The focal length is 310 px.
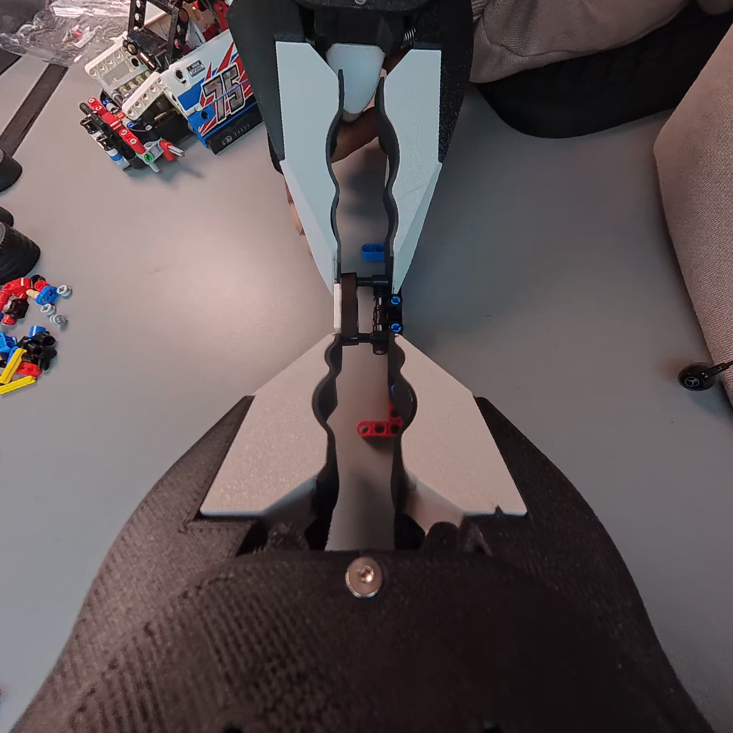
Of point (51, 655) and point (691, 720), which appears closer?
point (691, 720)

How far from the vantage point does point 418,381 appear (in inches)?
4.02

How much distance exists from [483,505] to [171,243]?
265mm

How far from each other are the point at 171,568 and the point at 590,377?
0.186 m

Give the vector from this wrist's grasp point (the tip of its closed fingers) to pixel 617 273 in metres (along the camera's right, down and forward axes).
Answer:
(0.145, -0.039, 0.025)

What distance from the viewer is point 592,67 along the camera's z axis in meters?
0.210

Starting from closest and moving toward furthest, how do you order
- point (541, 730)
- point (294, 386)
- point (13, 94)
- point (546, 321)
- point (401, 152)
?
point (541, 730), point (294, 386), point (401, 152), point (546, 321), point (13, 94)

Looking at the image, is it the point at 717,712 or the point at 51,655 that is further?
the point at 51,655

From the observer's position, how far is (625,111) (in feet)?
0.685

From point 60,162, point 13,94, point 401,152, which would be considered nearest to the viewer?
point 401,152

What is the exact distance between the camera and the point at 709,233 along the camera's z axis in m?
0.155

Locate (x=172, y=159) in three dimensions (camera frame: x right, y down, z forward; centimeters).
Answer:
(-16.5, -17.6, 26.1)

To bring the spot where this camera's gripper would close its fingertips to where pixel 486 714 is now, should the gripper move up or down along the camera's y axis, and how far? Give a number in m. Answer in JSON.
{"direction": "down", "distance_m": 0.057}

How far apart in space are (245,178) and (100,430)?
0.206 meters

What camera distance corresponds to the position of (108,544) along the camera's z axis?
158 mm

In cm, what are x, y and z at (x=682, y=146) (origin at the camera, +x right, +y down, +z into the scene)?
(17.7, -12.3, 17.2)

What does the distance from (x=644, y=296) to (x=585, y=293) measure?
0.098ft

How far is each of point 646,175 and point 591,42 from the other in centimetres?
10.0

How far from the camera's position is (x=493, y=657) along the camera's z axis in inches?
1.65

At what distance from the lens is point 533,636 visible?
1.73 inches

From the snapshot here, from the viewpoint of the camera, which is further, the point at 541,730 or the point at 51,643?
the point at 51,643

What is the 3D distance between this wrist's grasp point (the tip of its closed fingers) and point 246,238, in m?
0.136

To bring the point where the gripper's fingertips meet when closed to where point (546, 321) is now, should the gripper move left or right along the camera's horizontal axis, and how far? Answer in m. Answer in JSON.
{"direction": "right", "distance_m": 0.101}

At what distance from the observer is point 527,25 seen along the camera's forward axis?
0.198 meters

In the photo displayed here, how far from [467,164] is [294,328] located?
6.75 inches

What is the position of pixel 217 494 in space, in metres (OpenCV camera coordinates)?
(-0.032, 0.028, 0.067)

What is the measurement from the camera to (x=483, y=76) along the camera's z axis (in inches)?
8.74
